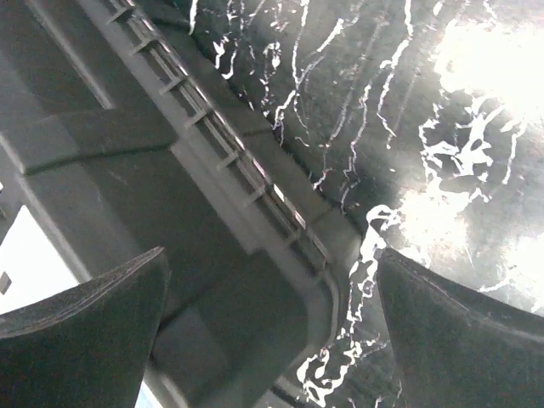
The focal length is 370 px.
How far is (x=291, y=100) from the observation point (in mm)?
302

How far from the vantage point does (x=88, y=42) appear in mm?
236

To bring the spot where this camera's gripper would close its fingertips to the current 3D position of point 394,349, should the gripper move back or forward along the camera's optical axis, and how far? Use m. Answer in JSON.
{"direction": "back", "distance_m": 0.022}

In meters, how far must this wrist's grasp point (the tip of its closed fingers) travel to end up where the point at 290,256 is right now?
0.078

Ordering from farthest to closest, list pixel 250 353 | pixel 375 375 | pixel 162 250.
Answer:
pixel 375 375 → pixel 250 353 → pixel 162 250

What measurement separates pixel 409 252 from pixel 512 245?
0.070 metres

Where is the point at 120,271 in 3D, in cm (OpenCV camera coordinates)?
(-4.7, 2.1, 11.3)

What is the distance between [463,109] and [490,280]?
0.124 m

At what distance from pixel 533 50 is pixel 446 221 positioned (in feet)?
0.393

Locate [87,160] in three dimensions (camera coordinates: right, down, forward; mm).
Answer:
(-96, -23, 192)

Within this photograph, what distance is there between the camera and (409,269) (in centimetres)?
11.6

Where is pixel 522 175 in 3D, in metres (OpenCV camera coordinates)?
(0.164, -0.019, 0.238)

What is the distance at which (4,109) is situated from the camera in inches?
7.20

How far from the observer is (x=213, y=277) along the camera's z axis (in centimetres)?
19.2

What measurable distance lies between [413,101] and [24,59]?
0.244 meters

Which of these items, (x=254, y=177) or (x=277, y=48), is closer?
(x=254, y=177)

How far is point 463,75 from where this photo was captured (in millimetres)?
241

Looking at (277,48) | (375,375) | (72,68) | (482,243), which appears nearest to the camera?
(72,68)

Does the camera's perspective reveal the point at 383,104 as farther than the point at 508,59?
Yes

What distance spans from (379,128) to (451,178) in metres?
0.062

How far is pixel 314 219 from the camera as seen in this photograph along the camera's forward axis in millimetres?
251

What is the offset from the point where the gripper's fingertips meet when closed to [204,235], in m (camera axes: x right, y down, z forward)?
(-0.036, -0.003, 0.053)

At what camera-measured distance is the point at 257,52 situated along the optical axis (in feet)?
1.004

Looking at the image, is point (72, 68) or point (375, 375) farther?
point (375, 375)

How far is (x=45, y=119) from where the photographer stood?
19.1 cm

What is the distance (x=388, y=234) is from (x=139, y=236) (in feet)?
0.628

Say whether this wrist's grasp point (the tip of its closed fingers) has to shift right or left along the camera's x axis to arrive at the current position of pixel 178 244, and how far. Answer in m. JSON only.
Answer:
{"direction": "left", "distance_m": 0.047}
